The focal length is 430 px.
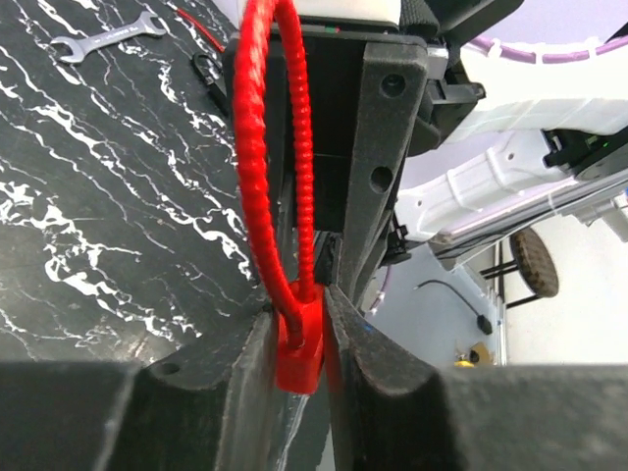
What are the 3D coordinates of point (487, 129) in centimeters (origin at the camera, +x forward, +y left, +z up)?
(32.7, -13.3, 8.2)

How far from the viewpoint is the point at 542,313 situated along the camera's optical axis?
101.85 inches

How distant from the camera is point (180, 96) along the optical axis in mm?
569

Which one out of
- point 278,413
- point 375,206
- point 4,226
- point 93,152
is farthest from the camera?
point 278,413

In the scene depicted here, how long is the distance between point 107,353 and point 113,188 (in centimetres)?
17.4

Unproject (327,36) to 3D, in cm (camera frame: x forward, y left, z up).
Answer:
(14.5, -0.4, 6.8)

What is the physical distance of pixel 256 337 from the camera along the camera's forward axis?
10.9 centimetres

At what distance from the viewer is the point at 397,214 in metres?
0.58

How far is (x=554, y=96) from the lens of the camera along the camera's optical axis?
31.8 centimetres

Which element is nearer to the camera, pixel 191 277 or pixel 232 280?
pixel 191 277

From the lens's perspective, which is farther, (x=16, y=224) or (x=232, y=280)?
(x=232, y=280)

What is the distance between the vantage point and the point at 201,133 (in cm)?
57.3

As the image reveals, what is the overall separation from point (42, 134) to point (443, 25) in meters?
0.39

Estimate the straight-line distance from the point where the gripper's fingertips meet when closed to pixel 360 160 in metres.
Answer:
0.05

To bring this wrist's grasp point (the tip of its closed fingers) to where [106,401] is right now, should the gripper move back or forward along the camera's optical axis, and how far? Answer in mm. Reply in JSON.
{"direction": "back", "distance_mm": 110}

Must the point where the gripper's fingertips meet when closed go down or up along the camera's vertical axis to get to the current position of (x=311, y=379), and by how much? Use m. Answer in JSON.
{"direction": "down", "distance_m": 0.034}

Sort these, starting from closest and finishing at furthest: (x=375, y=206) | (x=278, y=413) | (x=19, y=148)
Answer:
1. (x=375, y=206)
2. (x=19, y=148)
3. (x=278, y=413)

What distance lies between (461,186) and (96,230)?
40.8 centimetres

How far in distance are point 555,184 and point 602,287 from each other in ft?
6.90

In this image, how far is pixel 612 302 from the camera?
2.37 m

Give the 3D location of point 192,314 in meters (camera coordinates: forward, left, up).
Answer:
(0.458, 0.132, -0.086)

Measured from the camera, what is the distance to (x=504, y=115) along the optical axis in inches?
12.65

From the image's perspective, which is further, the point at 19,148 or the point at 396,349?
the point at 19,148

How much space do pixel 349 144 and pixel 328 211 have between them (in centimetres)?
3.4

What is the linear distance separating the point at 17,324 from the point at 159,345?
0.409ft

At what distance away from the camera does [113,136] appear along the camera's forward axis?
473mm

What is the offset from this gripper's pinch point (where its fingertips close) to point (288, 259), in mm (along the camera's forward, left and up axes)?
(39, 6, 8)
